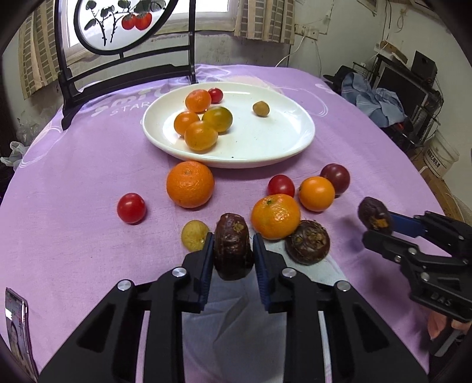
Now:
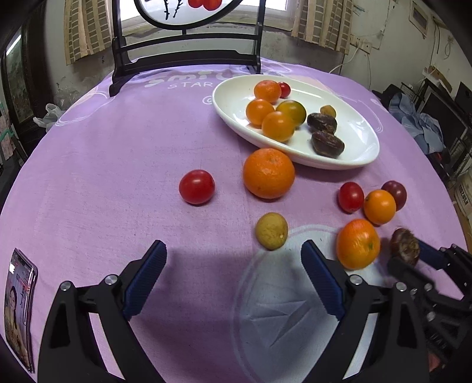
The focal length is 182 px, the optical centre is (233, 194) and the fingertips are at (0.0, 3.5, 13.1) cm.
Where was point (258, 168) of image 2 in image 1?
[175, 183]
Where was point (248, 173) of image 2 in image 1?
[168, 188]
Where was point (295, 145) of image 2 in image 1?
[220, 150]
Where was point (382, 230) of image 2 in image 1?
[326, 216]
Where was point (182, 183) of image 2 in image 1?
[118, 207]
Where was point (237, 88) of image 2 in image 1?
[170, 103]
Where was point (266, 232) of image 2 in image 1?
[187, 239]
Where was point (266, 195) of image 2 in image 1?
[190, 205]
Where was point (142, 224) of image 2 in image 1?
[95, 248]
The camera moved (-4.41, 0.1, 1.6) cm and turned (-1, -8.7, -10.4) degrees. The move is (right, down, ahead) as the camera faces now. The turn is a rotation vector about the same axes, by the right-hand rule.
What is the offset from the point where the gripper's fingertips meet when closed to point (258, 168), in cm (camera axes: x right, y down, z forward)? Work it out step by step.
In image 1: (175, 183)
Lens distortion: small
With the camera's turn undone = (175, 183) rotated by (1, 8.7, 10.4) degrees = (207, 173)
Shift in x = 207 - 258 = -51 px
Pixels from centre = 207 - 233 = -26 px
Depth = (focal length × move right - pixels from centre × move ahead) / shift = (182 × (-4.41) - (-26) × 1.6) / (-51) = (-802.62 - (-41.6)) / (-51) = -761.02 / (-51) = 14.9 cm
Right of the camera = (x - centre x) × depth / focal length = (258 - 233) × 14.9 / 182 = 2.0 cm
Down from the camera = (y - centre y) × depth / focal length = (168 - 194) × 14.9 / 182 = -2.1 cm
Offset = (right, down, depth) - fingertips = (2.0, -2.1, 14.9) - (0.0, 3.5, 13.1) = (2.0, -5.6, 1.8) cm
Between the fingers? no
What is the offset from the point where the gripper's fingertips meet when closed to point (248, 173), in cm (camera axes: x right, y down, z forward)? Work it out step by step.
In image 1: (168, 188)
Lens distortion: small
With the camera's turn undone = (168, 188) rotated by (1, 8.7, 10.4) degrees = (200, 176)
Shift in x = 200 - 248 = -48 px
Pixels from centre = 200 - 233 = -33 px
Depth = (focal length × move right - pixels from centre × move ahead) / shift = (182 × (-4.41) - (-33) × 1.6) / (-48) = (-802.62 - (-52.8)) / (-48) = -749.82 / (-48) = 15.6 cm
Right of the camera = (x - centre x) × depth / focal length = (248 - 233) × 15.6 / 182 = 1.3 cm
Down from the camera = (y - centre y) × depth / focal length = (173 - 194) × 15.6 / 182 = -1.8 cm
Offset = (right, down, depth) - fingertips = (1.3, -1.8, 15.6) - (0.0, 3.5, 13.1) = (1.3, -5.3, 2.5) cm
Between the fingers? no
